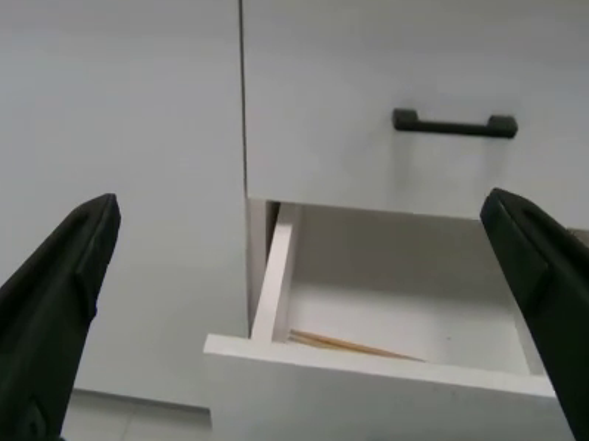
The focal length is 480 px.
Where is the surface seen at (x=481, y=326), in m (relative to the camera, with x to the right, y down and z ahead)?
(0.231, 0.132, 0.606)

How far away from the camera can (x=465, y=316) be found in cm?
61.7

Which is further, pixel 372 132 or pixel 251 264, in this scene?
pixel 251 264

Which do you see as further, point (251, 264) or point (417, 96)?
point (251, 264)

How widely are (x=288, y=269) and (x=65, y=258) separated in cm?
43.1

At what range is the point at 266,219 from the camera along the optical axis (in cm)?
52.3

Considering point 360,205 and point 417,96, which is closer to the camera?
point 417,96

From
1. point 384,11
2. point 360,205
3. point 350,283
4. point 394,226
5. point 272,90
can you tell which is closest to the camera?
point 384,11

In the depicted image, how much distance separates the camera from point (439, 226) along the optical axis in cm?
72.9

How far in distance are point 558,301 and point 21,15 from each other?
45.9 centimetres

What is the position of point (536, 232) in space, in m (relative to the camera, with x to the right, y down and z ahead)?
(0.056, 0.003, 0.115)

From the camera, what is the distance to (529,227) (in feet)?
0.382

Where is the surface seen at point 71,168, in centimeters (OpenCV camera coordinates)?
(-23.4, -5.4, 49.6)

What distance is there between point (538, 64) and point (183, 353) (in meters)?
0.537

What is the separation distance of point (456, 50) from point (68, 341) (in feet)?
1.250

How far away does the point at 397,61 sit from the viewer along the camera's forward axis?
403 mm

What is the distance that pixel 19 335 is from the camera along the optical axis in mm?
81

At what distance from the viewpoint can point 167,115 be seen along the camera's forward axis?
0.449m

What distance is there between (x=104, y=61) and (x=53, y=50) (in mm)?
46

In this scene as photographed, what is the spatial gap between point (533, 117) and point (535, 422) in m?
0.248

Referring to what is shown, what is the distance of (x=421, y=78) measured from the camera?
41.0cm

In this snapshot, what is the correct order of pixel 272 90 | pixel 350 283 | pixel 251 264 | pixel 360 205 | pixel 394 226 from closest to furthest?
pixel 272 90
pixel 360 205
pixel 251 264
pixel 350 283
pixel 394 226

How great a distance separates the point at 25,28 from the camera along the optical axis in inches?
16.17
